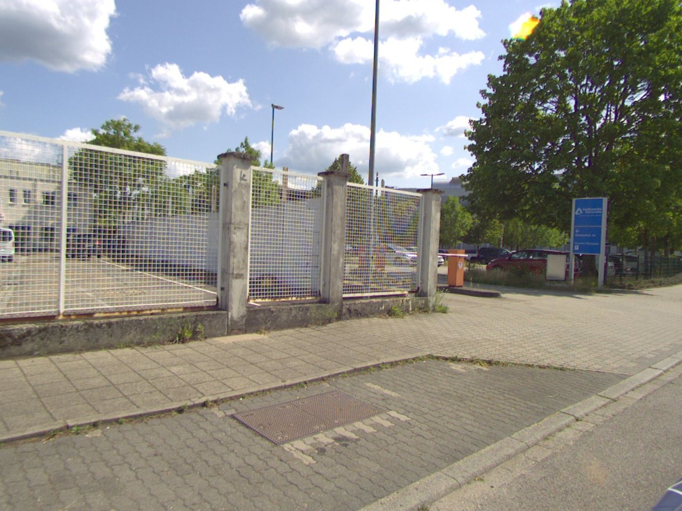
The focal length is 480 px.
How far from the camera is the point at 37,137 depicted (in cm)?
481

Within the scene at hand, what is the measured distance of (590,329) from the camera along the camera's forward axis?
9.05 metres

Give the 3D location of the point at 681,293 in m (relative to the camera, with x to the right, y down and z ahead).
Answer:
(12.18, 1.31, 18.30)

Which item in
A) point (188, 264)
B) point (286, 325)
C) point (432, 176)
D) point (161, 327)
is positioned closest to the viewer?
point (161, 327)

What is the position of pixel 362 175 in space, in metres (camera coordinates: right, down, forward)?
(1.58, -5.84, 36.43)

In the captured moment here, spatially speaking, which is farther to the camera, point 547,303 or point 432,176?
point 432,176

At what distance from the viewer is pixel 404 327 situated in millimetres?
7769

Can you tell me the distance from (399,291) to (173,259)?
184 inches

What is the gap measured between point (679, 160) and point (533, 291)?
349 inches

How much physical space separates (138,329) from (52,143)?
2.23m

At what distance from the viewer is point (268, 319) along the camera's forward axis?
6891 mm

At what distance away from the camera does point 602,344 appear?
7.83 m

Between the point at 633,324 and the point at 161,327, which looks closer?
the point at 161,327

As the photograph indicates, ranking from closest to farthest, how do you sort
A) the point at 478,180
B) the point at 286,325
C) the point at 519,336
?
the point at 286,325 → the point at 519,336 → the point at 478,180

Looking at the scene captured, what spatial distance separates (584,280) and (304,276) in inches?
688

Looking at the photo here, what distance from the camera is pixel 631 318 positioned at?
1075 cm

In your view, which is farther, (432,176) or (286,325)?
(432,176)

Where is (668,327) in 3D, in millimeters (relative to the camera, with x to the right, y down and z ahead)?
(6417, 1360, 9998)

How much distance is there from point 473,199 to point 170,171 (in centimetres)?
2080

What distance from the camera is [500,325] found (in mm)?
8661

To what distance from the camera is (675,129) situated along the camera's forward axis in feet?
68.2

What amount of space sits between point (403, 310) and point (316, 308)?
228cm

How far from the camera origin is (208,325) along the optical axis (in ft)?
20.3
